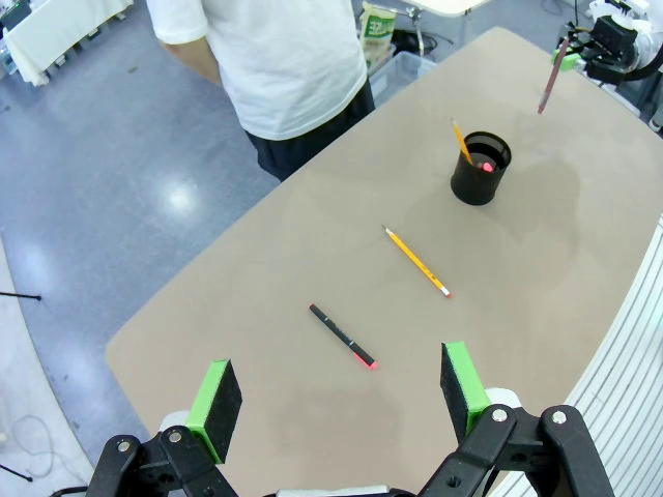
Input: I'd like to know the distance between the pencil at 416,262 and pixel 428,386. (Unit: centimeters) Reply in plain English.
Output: Looks like 19.3 cm.
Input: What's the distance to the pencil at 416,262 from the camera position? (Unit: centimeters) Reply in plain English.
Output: About 58.2 cm.
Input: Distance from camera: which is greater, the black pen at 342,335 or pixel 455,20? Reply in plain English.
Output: It would be pixel 455,20.
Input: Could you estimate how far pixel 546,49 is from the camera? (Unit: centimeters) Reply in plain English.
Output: It's 211.2 cm away.
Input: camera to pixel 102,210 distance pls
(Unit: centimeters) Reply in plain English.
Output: Roughly 186.0 cm.
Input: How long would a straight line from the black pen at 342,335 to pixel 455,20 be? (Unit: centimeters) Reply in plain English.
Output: About 256.3 cm.
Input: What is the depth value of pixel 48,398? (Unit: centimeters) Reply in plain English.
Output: I'd estimate 145.2 cm.
